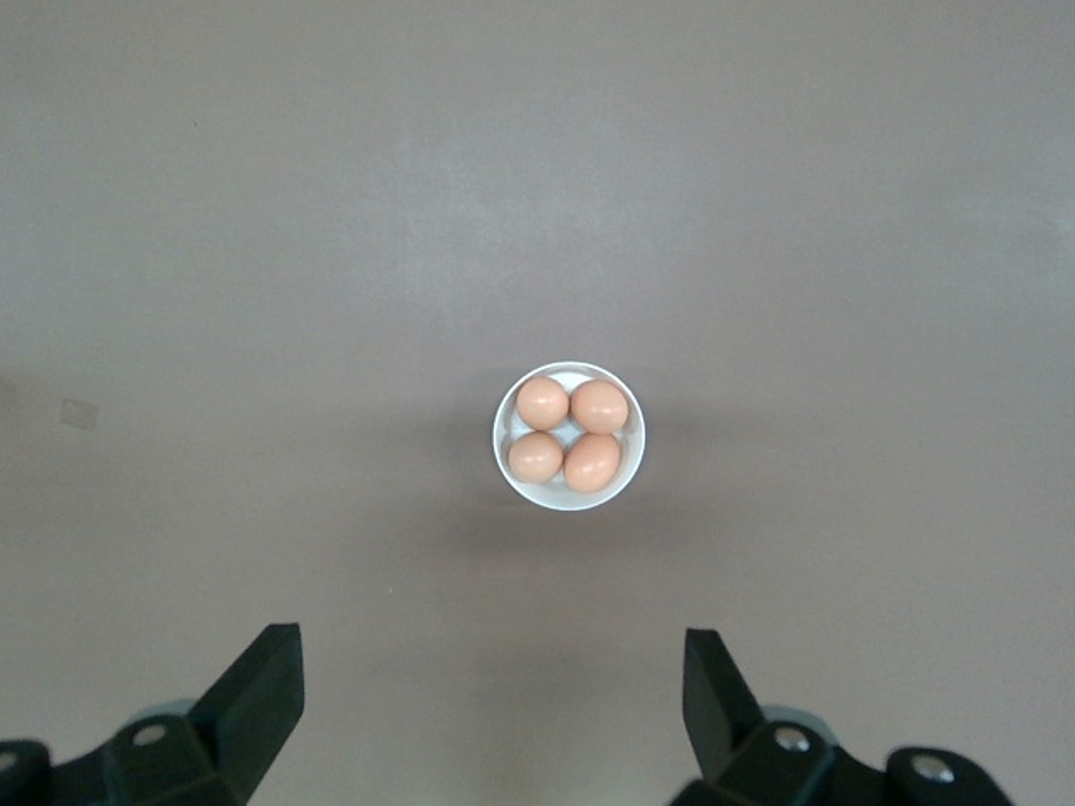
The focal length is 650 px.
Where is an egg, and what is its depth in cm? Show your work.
Position in the image: (592, 462)
Opposite edges: (592, 434), (592, 491)
Size in the image = 491 - 434 = 57 px
Actual size ~ 4.6 cm
Depth = focal length * actual size / size in the image = 650 * 4.6 / 57 = 52.5 cm
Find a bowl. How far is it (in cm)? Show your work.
Position in the image: (555, 494)
Opposite edges: (492, 435), (644, 435)
Size in the image = 644 - 492 = 152 px
Actual size ~ 12.2 cm
Depth = focal length * actual size / size in the image = 650 * 12.2 / 152 = 52.2 cm
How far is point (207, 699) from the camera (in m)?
0.117
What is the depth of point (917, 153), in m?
0.535
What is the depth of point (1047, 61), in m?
0.527
